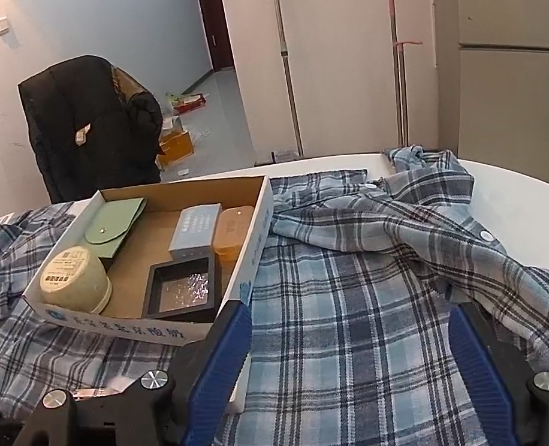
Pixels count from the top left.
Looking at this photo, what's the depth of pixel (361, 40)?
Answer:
144.6 centimetres, roughly.
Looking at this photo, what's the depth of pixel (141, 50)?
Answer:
287.1 centimetres, roughly.
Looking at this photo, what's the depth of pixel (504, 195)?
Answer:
34.1 centimetres, roughly.
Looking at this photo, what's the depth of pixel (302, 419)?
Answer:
21.5 centimetres, roughly.
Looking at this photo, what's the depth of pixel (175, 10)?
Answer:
336.2 centimetres, roughly.
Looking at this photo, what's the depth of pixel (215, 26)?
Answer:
397.4 centimetres, roughly.
